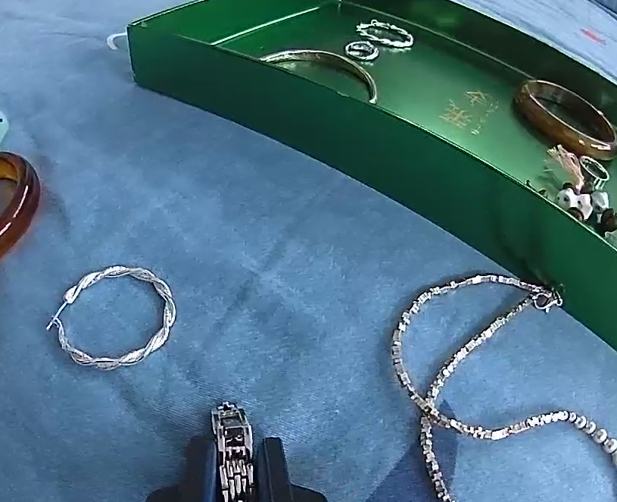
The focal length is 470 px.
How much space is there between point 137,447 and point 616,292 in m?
0.164

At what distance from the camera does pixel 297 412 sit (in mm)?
121

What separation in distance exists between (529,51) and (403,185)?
219 mm

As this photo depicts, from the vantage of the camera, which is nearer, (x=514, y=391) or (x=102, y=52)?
(x=514, y=391)

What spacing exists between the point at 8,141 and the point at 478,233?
0.727ft

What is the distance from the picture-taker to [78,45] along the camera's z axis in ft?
0.892

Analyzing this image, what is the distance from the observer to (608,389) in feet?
0.449

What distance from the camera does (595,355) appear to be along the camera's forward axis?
0.146 m

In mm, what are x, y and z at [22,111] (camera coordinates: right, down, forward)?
(-153, -84, 217)

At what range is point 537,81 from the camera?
0.899ft

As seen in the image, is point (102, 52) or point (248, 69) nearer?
point (248, 69)

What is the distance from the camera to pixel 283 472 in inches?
3.68

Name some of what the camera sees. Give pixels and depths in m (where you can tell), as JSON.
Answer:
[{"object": "metal watch", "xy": [231, 428], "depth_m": 0.113}, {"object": "long chain", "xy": [493, 433]}, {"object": "twisted silver hoop", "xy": [116, 328]}]

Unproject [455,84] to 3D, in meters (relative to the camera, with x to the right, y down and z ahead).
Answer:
(0.093, -0.105, 0.269)

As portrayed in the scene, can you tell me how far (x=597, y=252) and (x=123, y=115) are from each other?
211 mm

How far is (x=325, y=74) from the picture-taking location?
0.251 metres

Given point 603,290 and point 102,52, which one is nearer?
point 603,290

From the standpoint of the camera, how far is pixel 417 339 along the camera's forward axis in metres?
0.139
